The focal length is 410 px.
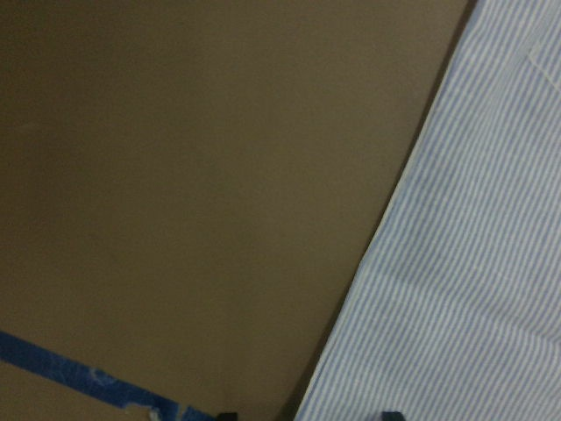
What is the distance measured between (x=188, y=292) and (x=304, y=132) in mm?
72

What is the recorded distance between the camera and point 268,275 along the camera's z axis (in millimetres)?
151

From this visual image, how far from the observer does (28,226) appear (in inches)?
5.75

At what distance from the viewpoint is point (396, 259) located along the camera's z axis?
0.500 ft

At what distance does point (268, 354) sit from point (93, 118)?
10.7 centimetres

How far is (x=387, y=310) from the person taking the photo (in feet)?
0.50

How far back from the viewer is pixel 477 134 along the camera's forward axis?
0.495 ft

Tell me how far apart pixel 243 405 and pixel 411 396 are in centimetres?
6.3

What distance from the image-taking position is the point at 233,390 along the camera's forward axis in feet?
0.50

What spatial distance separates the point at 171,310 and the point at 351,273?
68 mm

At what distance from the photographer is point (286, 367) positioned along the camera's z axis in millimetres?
152

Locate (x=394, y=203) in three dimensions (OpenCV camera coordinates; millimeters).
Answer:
(42, -4, 152)

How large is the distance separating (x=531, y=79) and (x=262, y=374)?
0.15 metres

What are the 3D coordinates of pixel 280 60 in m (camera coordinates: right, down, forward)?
(0.000, -0.056, 0.149)

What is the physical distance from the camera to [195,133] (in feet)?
0.49

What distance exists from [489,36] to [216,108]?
4.08 inches

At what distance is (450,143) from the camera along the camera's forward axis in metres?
0.15

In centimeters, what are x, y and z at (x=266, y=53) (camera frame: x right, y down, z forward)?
(-0.5, -5.8, 14.8)
